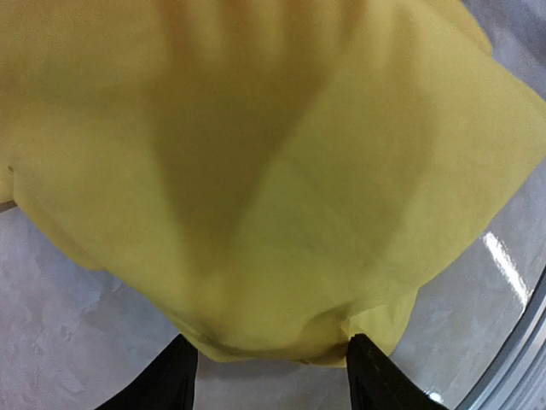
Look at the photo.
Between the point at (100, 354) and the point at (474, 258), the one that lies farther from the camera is the point at (474, 258).
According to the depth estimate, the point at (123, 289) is 4.8 in from the camera.
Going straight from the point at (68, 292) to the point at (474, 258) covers 8.8 in.
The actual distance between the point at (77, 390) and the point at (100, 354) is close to 1.4 in.
